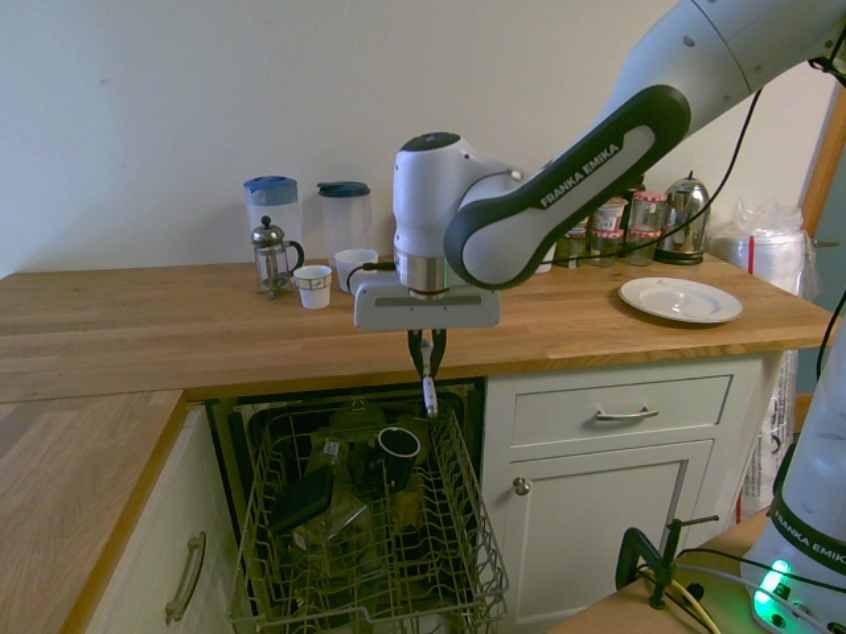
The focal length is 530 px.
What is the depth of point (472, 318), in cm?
71.6
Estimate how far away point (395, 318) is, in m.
0.71
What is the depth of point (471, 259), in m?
0.53
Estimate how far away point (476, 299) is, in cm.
70.1
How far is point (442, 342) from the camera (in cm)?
74.5
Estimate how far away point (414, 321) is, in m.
0.71
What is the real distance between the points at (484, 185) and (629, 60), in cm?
18.2
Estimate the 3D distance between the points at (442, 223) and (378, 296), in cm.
13.8
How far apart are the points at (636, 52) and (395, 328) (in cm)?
41.8
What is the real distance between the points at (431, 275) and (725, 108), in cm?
34.1
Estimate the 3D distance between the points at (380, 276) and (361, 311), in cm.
5.2
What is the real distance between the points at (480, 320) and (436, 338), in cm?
6.8
